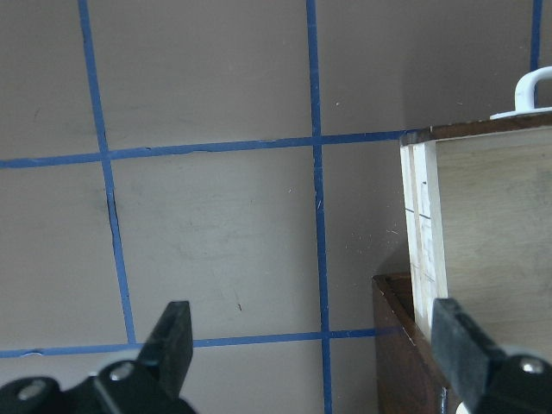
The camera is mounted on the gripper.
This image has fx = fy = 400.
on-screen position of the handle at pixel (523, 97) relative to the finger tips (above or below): above
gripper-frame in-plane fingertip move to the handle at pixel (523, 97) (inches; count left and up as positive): (-7, 4)
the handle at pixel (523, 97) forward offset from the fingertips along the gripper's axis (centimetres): 17
